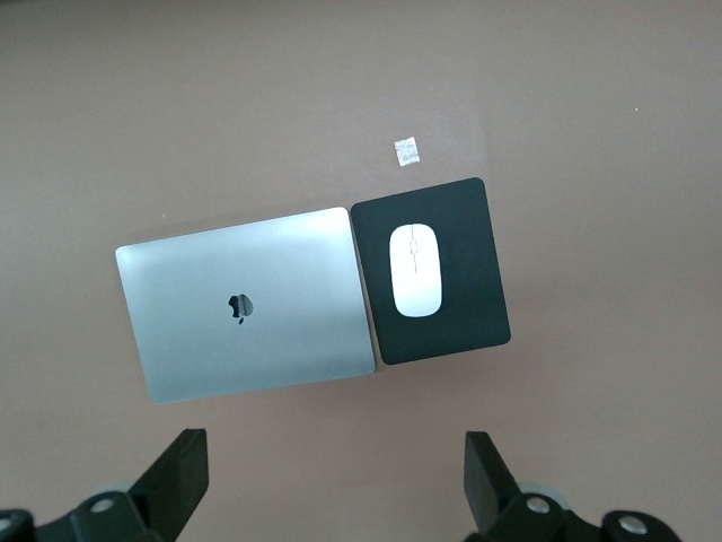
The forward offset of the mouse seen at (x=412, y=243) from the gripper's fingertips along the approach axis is 38 cm.
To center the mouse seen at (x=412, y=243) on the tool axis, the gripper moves 7 cm to the right and 7 cm up.
